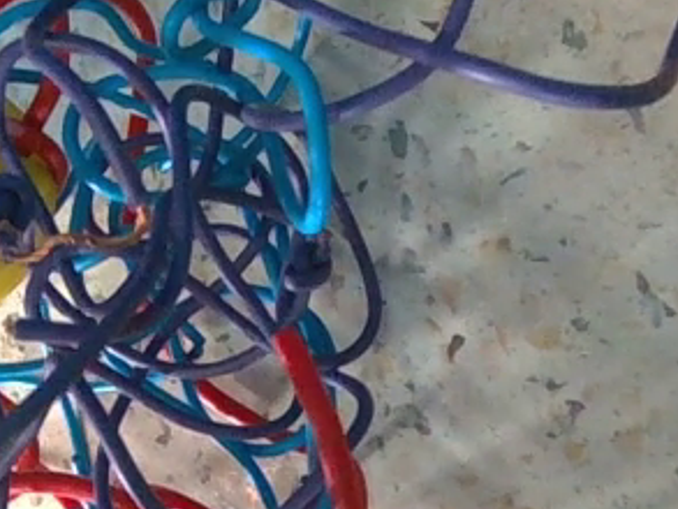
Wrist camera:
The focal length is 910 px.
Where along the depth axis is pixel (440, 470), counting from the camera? about 122 millimeters
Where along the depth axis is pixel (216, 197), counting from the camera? about 110 millimeters
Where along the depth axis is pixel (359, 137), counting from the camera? about 131 millimeters
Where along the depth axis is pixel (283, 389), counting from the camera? about 135 millimeters
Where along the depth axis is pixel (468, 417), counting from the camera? about 120 millimeters
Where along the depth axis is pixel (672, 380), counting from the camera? about 108 millimeters
